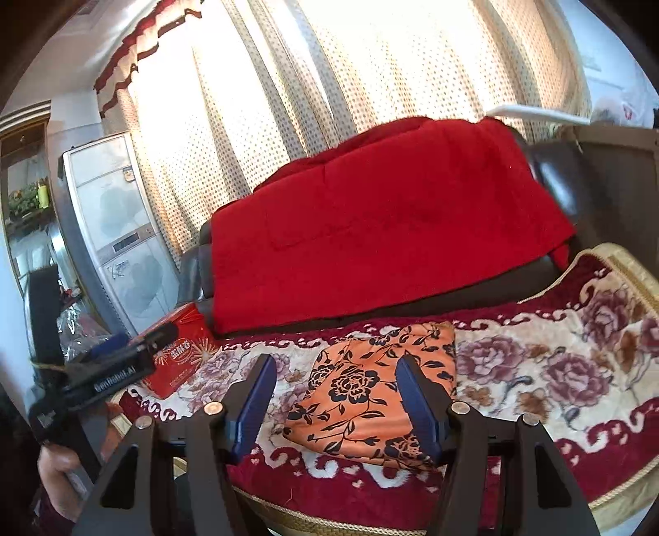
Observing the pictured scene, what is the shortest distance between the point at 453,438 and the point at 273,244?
84.8cm

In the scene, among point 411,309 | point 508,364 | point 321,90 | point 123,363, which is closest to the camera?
point 123,363

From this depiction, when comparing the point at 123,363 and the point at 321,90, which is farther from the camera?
the point at 321,90

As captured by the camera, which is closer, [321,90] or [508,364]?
[508,364]

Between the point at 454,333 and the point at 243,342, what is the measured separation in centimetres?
64.9

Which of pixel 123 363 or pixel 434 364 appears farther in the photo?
pixel 434 364

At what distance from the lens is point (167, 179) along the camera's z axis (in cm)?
111.5

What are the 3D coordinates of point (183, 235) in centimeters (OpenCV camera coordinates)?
(-87.1, -31.6, 128.0)

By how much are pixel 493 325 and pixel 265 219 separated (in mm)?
794

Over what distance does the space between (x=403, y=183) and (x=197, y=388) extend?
0.829m

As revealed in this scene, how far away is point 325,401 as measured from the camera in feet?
1.217

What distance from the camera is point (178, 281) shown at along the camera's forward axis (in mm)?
1249

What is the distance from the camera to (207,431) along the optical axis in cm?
6.4

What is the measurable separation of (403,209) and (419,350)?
0.414 meters

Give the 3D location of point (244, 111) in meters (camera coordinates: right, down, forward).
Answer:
(-0.398, -0.801, 0.885)

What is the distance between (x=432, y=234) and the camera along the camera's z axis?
61.9 cm

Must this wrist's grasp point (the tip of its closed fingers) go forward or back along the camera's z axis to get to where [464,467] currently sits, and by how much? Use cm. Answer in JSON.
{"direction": "back", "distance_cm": 7.9}

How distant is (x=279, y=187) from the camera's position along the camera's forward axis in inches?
34.30

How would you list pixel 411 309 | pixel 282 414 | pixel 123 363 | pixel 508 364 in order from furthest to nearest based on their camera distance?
pixel 411 309 > pixel 282 414 > pixel 508 364 > pixel 123 363

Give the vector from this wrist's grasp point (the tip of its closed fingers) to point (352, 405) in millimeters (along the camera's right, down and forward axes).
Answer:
(29, 135, 223)

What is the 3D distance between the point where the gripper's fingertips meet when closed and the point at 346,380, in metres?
0.287

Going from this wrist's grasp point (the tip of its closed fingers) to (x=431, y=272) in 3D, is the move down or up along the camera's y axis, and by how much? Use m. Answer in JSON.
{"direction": "up", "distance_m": 0.080}

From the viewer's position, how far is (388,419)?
0.310 m

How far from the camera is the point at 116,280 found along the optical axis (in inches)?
39.27

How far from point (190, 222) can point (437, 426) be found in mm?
1491

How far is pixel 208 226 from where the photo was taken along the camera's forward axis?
1.045m

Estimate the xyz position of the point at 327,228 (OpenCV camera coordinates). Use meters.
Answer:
(-0.017, -0.189, 0.766)
